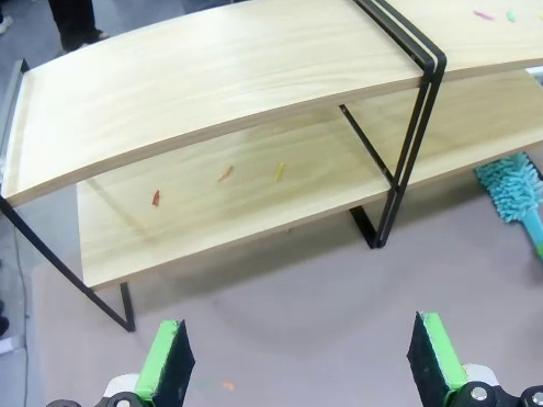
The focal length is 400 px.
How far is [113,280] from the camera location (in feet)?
1.453

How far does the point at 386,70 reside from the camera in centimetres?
34.6

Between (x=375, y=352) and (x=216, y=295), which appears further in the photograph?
(x=216, y=295)

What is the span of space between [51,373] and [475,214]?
0.767 m

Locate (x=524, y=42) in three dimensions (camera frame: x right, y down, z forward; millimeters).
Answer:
(299, -197, 382)

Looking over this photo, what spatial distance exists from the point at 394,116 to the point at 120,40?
391 millimetres

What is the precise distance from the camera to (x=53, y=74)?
38.7 cm

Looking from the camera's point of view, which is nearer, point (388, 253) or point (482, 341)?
point (482, 341)

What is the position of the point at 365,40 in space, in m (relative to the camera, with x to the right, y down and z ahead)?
(0.095, -0.168, 0.377)

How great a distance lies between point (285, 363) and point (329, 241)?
20.6 cm

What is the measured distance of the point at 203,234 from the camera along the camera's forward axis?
18.49 inches

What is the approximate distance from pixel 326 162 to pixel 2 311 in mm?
1574

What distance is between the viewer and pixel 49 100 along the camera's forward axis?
36.0cm

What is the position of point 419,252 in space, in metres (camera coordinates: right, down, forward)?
(0.239, 0.079, 0.610)

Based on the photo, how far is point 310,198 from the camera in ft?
1.607

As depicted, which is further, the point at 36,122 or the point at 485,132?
the point at 485,132

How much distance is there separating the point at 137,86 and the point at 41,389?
139.3cm

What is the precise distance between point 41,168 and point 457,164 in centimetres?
50.0

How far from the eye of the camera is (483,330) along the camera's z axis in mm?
530

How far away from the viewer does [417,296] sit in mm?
570

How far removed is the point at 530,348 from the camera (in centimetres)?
50.3

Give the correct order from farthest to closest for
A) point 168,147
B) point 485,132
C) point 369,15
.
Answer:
point 485,132, point 369,15, point 168,147

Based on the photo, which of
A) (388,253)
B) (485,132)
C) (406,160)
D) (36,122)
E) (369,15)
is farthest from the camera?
(388,253)
